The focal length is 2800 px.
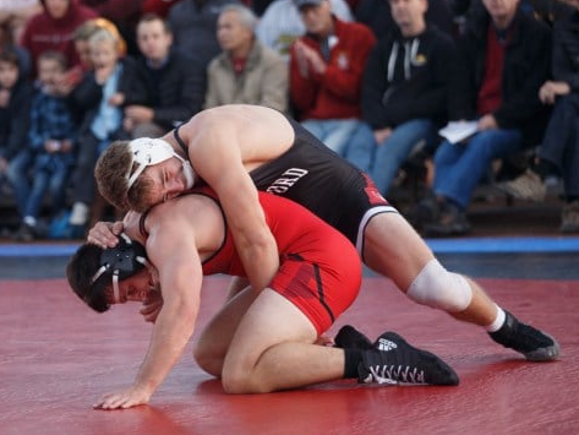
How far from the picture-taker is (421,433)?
20.4ft

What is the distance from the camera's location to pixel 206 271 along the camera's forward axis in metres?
7.86

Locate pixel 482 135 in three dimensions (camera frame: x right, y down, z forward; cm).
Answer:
(108, -46, 1564)

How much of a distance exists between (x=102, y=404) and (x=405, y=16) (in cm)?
926

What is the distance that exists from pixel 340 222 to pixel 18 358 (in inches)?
48.6

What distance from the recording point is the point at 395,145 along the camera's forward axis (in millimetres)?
16154

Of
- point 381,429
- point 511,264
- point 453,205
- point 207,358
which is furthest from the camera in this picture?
point 453,205

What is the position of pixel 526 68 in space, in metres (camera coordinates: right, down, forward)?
(1.33, -0.84, 15.74)

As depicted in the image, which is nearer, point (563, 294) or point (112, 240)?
point (112, 240)

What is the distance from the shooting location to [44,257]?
52.1ft

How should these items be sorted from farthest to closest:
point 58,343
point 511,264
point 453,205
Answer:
1. point 453,205
2. point 511,264
3. point 58,343

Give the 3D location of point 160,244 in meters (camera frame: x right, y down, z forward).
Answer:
(-0.33, 0.07, 7.22)

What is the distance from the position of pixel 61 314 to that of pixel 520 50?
5.36 m

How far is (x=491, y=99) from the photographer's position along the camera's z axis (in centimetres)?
1608

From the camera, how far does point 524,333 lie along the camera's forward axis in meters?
8.01

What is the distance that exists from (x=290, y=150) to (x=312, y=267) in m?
0.67

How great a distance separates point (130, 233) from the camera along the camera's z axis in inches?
297

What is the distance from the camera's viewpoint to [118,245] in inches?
291

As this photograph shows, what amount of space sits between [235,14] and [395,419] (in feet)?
34.6

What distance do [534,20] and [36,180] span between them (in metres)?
3.86

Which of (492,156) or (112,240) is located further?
(492,156)

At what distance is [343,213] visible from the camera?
833 cm

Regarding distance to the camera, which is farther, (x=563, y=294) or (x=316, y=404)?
(x=563, y=294)
